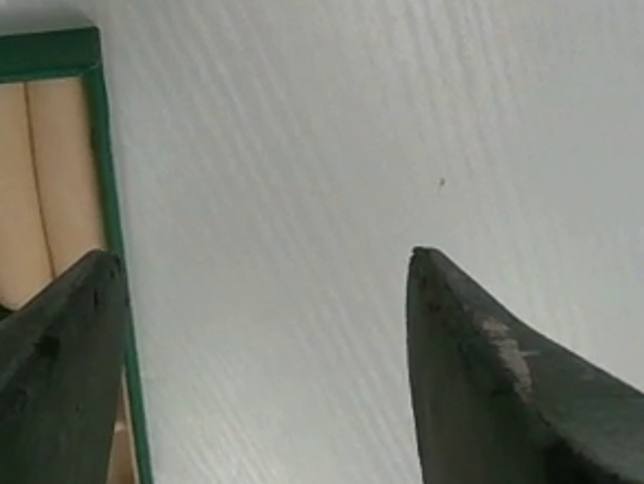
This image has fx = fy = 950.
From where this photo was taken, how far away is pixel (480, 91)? Close to 10.2 inches.
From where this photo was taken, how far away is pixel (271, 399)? Close to 11.8 inches.
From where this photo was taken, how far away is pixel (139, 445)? Close to 10.6 inches.
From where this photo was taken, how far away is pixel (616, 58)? Close to 10.4 inches.
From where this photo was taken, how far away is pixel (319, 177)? Close to 10.3 inches.
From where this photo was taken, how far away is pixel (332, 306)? Close to 11.3 inches.
